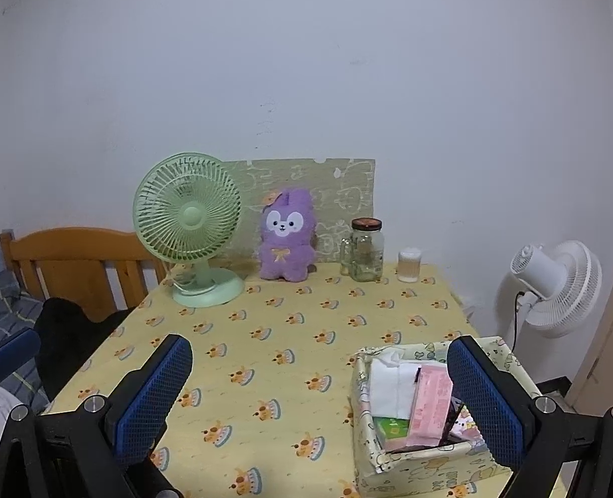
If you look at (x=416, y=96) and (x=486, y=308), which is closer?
(x=416, y=96)

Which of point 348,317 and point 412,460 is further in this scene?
point 348,317

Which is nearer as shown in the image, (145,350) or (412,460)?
(412,460)

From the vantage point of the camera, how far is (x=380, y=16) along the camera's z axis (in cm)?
61.3

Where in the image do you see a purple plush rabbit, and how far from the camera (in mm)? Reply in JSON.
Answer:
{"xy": [285, 242], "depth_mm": 726}

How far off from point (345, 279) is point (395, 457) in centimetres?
55.6

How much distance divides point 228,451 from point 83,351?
731 millimetres

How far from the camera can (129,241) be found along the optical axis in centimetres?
83.0

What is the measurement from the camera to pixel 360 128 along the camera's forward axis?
726 mm

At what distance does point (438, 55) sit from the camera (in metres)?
0.64

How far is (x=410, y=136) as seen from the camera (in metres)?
0.72

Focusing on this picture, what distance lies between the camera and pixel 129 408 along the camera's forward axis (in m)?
0.07

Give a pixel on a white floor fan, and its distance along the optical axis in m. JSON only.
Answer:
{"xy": [554, 289], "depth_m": 0.625}

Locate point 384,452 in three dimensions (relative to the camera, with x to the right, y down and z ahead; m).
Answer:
(0.062, 0.168, 0.210)

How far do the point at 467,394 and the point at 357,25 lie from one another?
82.4cm

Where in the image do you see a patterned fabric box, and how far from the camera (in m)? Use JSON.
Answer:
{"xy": [426, 462], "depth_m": 0.201}

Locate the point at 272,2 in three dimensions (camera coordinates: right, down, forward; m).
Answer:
(-0.097, -0.642, 0.613)

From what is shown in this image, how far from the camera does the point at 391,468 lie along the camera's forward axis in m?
0.20

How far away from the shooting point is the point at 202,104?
71.9 centimetres

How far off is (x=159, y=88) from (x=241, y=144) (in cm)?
30.0
